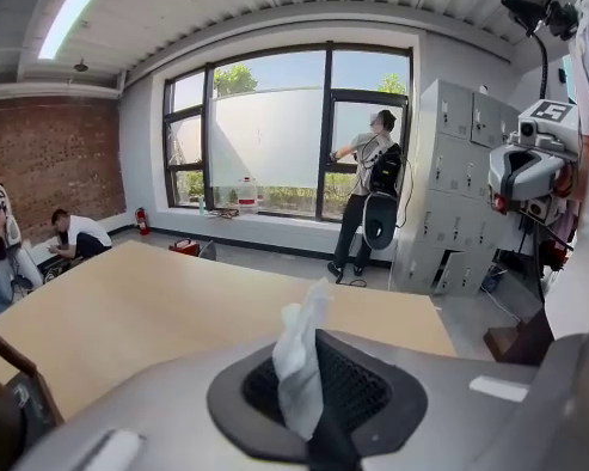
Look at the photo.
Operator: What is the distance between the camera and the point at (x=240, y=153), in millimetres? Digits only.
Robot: 2293
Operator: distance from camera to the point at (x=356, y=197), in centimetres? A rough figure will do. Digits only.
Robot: 151
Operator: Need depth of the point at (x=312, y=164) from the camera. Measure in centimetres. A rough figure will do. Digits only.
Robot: 208
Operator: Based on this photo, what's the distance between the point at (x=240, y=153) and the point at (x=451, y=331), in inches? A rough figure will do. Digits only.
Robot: 118
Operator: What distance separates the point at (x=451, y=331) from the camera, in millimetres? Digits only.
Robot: 1006
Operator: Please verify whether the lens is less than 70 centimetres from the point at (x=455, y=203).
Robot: no
